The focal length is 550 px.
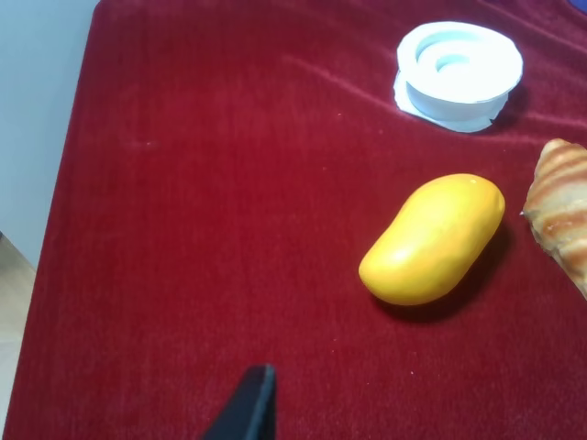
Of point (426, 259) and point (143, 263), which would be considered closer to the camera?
point (426, 259)

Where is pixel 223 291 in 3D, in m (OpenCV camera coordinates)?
(-0.053, 0.046, 0.382)

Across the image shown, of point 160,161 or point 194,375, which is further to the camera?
point 160,161

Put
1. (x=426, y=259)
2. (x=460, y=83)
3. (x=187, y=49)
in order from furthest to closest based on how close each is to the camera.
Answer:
(x=187, y=49) → (x=460, y=83) → (x=426, y=259)

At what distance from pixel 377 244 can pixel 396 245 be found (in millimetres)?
17

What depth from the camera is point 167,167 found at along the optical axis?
1.454 ft

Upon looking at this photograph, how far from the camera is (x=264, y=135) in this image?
464mm

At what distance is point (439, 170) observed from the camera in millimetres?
445

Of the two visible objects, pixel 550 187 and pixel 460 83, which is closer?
pixel 550 187

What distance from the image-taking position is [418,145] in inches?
18.05

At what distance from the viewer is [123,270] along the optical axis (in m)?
0.39

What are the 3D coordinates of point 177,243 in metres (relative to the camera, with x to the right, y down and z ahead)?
(-0.089, 0.014, 0.403)

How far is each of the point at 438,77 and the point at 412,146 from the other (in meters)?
0.06

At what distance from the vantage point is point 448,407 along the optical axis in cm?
33.9

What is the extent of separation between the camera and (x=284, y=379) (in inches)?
13.75

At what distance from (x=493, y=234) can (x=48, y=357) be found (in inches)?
12.46

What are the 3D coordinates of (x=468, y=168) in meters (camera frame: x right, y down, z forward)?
(0.134, -0.045, 0.446)

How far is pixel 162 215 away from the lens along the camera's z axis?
417mm

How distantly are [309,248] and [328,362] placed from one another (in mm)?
85

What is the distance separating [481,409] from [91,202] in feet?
1.01

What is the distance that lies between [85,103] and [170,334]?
0.23 metres

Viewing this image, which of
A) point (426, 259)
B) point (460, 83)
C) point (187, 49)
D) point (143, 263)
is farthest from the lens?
point (187, 49)

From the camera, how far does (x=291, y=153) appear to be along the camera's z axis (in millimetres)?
452
